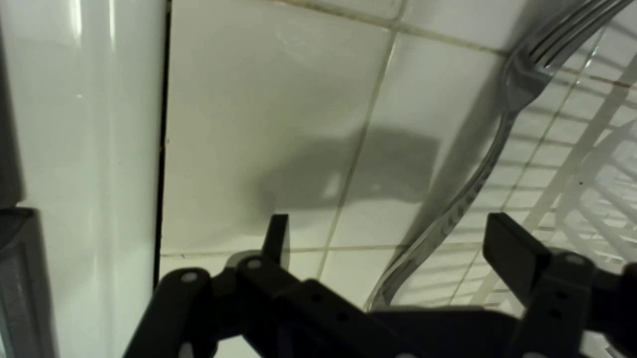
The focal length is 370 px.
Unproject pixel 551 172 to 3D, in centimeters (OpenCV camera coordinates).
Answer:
(13.8, -0.6, 21.9)

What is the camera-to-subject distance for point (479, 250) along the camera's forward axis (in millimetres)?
239

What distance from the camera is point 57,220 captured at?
0.14 m

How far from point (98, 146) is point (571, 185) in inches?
10.15

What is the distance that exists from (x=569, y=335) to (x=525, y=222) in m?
0.18

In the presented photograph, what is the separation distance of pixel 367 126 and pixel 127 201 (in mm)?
102

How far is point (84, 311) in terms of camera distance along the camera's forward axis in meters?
0.17

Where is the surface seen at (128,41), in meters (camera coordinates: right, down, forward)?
(-0.061, -0.044, 0.115)

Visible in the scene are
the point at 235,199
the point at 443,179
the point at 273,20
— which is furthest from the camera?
the point at 443,179

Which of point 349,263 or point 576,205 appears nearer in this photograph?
point 349,263

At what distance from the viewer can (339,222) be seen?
7.21 inches

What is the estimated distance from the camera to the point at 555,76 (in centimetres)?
17.8

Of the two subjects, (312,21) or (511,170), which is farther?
(511,170)

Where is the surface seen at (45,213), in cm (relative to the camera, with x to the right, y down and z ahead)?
(-10.4, 1.2, 13.7)

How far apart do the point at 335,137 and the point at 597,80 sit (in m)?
0.14

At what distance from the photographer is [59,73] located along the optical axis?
0.377 ft

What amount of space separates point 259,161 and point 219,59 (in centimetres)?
4.3

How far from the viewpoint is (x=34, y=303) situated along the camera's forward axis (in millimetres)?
155

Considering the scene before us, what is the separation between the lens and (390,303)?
23.1 cm

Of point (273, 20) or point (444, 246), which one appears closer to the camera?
point (273, 20)

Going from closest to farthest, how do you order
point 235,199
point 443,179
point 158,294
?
1. point 158,294
2. point 235,199
3. point 443,179

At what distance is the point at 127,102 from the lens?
124mm

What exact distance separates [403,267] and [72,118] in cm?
17.6
